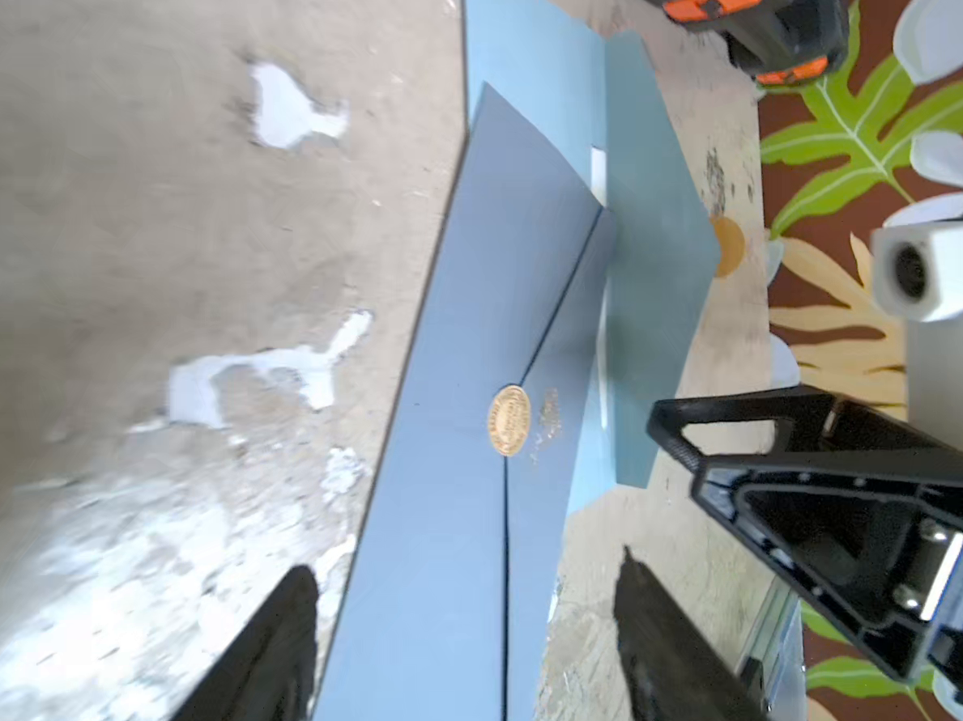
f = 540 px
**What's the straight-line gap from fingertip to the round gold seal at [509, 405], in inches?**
5.1 inches

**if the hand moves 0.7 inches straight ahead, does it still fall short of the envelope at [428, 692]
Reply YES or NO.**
YES

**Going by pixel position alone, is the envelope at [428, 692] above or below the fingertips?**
below

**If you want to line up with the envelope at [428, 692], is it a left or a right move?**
left

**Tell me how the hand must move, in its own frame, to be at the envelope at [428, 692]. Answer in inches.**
left by 0.6 inches / down by 4.4 inches / forward by 1.8 inches

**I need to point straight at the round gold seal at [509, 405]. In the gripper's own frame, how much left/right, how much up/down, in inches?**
right by 0.6 inches / down by 2.1 inches

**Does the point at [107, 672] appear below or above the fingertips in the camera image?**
below

